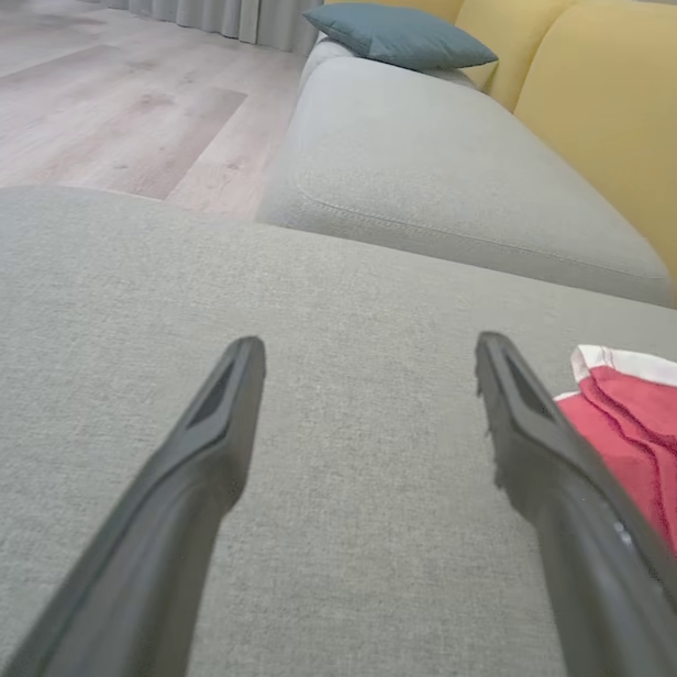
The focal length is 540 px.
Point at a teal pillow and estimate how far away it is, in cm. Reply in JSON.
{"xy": [398, 35], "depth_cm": 161.1}
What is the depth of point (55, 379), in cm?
25.5
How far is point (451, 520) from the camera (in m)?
0.237
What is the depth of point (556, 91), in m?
1.345
